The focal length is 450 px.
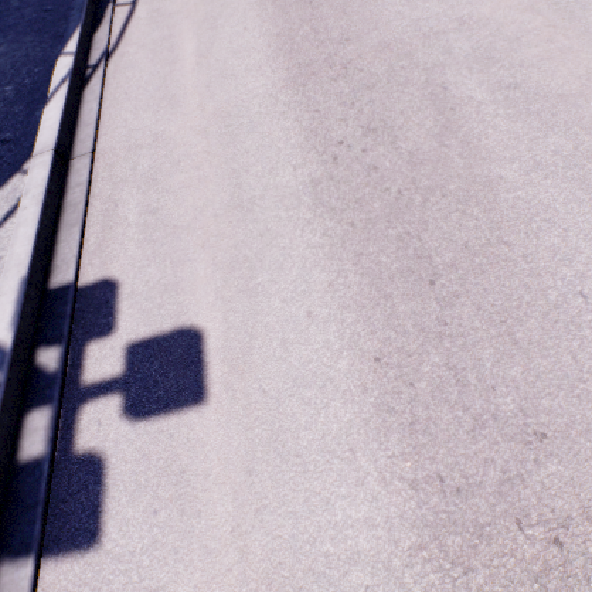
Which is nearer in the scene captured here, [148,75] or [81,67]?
[148,75]

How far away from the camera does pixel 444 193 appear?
4.01 metres

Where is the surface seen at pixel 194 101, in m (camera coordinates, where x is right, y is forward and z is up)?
(-1.33, 5.91, 2.52)

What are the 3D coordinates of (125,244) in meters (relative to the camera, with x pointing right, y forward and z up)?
(-1.82, 4.73, 0.54)

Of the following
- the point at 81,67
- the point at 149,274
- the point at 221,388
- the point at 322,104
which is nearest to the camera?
the point at 221,388

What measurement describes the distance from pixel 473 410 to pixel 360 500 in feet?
3.05

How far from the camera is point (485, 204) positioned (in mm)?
3840

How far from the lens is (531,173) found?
389cm

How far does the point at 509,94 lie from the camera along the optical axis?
4.47 m

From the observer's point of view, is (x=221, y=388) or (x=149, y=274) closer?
(x=221, y=388)

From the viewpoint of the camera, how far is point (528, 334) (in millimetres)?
3157

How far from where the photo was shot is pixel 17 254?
183 inches

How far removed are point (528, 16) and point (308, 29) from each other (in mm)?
2595

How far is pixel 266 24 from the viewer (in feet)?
21.3

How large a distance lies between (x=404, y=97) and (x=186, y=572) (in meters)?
4.70

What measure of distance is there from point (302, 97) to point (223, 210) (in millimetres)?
1779

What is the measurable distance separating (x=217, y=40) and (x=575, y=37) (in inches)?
177

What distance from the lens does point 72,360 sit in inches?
159

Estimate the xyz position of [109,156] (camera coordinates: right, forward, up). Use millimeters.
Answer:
(-2403, 5740, 1784)

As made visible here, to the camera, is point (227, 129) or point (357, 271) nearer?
point (357, 271)

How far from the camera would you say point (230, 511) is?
117 inches

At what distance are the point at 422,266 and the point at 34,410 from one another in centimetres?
348

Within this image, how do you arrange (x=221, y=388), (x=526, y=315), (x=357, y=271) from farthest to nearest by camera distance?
1. (x=357, y=271)
2. (x=221, y=388)
3. (x=526, y=315)
